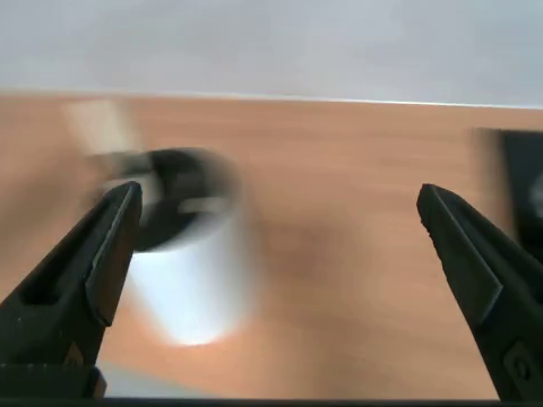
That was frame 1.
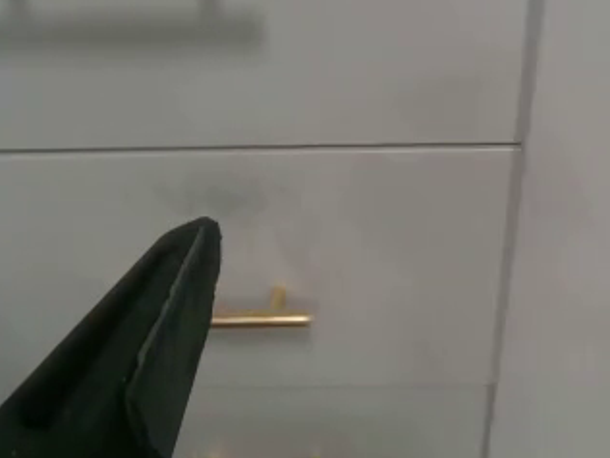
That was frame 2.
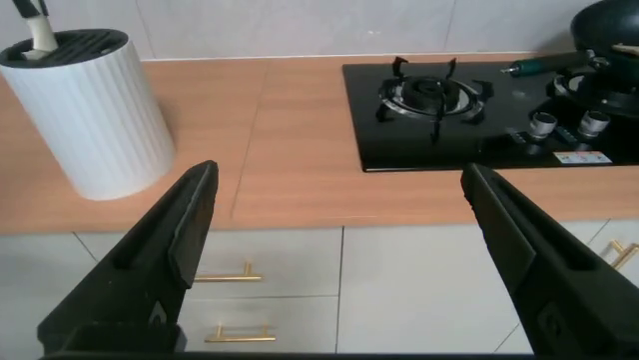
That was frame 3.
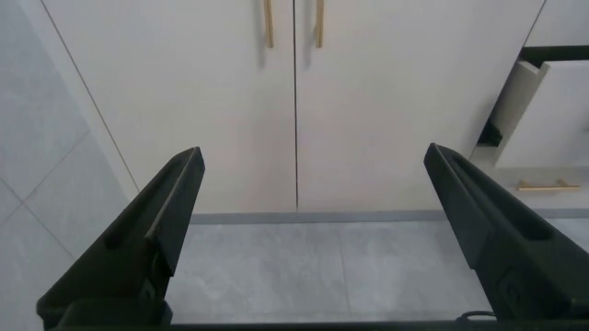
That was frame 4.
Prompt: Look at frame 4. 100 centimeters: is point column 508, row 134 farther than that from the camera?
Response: no

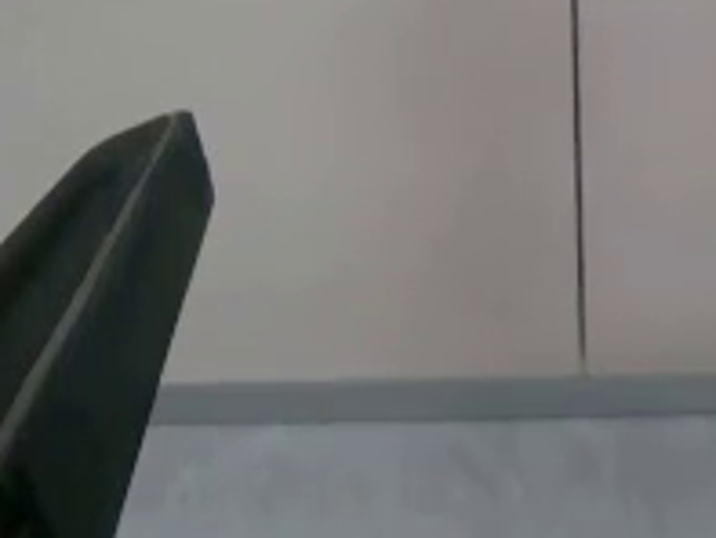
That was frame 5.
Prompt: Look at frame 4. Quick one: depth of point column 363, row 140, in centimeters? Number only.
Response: 67

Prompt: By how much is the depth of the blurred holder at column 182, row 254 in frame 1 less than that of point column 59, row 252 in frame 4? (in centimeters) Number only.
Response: 19

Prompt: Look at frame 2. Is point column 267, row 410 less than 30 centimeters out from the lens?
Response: no

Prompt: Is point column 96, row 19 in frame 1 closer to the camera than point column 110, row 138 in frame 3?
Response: no

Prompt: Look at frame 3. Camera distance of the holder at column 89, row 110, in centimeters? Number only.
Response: 40

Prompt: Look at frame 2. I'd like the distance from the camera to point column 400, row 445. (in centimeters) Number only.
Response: 57

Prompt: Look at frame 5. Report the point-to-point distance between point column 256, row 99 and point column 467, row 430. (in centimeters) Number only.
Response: 38

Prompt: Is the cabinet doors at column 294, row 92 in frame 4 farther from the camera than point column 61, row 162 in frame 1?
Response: no

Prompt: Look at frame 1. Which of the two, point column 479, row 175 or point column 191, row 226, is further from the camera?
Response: point column 479, row 175

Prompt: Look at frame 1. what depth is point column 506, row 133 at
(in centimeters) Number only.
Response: 68

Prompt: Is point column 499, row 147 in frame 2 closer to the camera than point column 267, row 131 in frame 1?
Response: yes

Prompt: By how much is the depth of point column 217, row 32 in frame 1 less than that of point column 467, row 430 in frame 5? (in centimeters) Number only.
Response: 25

